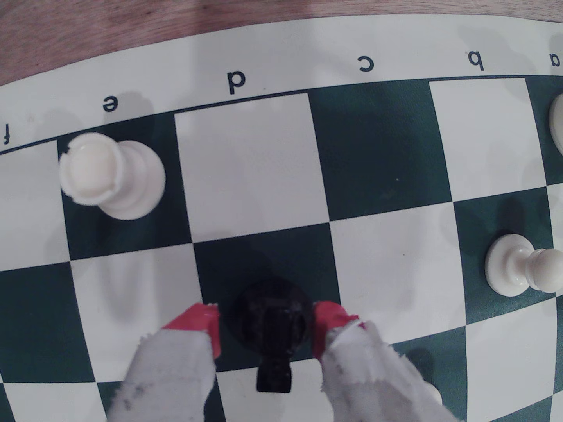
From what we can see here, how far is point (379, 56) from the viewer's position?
13.3 cm

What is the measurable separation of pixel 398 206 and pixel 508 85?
0.057m

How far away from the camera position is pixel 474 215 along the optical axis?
0.133 metres

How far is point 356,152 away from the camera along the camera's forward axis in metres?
0.132

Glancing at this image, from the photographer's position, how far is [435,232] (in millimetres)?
132

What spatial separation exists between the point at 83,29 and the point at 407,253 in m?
0.120

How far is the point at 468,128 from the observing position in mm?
133

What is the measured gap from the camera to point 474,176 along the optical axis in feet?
0.437

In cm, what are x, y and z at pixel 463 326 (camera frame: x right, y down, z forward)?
(5.5, 3.5, 13.2)

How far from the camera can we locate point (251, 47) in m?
0.131

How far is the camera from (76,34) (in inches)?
5.12

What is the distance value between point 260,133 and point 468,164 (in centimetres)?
6.2

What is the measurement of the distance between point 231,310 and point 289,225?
2.8 cm

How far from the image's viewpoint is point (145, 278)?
0.128 metres

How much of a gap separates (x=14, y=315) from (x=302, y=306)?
0.293ft

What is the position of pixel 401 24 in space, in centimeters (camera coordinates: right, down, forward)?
(3.7, -5.7, 13.3)

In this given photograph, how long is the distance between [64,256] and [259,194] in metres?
0.060

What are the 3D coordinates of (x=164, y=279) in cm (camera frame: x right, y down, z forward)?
(-3.2, 1.9, 12.9)
